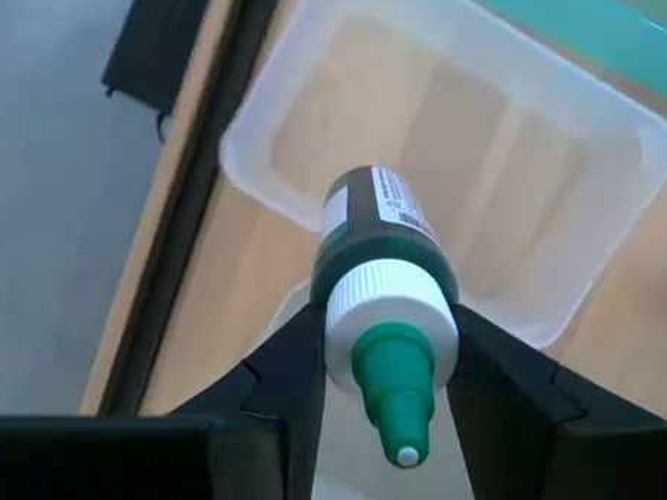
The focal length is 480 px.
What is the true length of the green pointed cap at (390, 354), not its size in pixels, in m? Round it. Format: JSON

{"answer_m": 0.02}

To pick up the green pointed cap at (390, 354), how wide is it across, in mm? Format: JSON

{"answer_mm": 12}

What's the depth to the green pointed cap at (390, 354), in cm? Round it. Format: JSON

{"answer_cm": 8}

